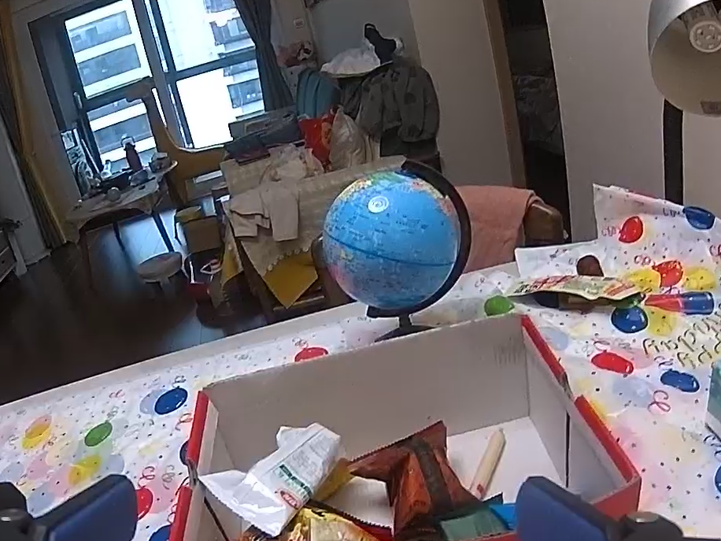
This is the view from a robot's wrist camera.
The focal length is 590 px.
Determine whether the blue globe is narrower than 2 inches. Write 1 for yes and 0 for no.

0

Camera-to-red box range? (Unit: inches) Just the number.

19.3

Checking: how far is the blue globe from my camera right now? (Unit: inches) Just the number.

20.6

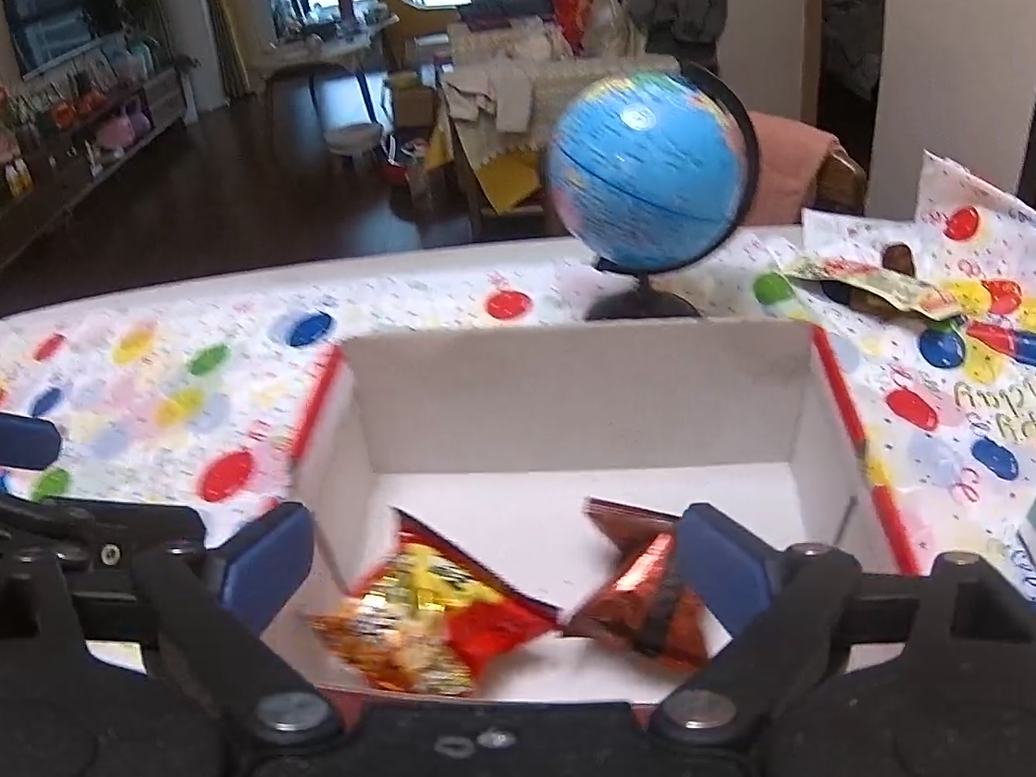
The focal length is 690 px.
Camera-to-red-yellow packet at [423, 625] range? (Unit: inches) Just the number.

11.1

Checking: how far is the green packet at [901, 291] from my camera right now? (Unit: inches) Just the number.

19.4

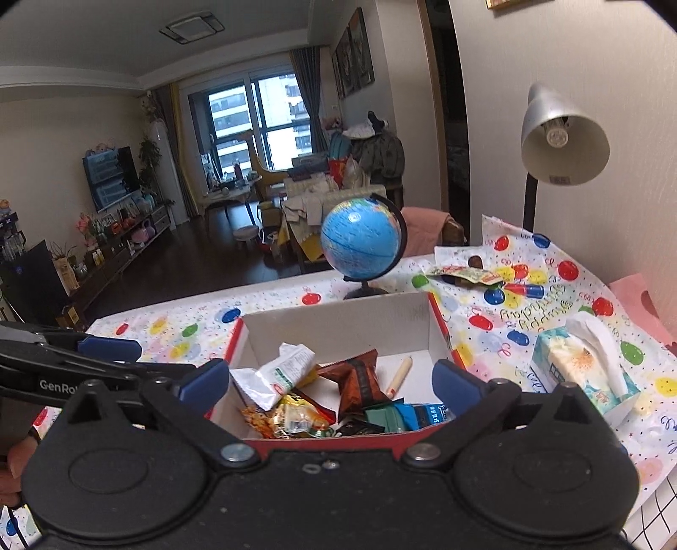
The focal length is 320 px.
Camera-to-blue globe range? (Unit: inches) Just the number.

19.1

Checking: how far is the tissue pack from my camera right now? (Unit: inches) Just the number.

12.2

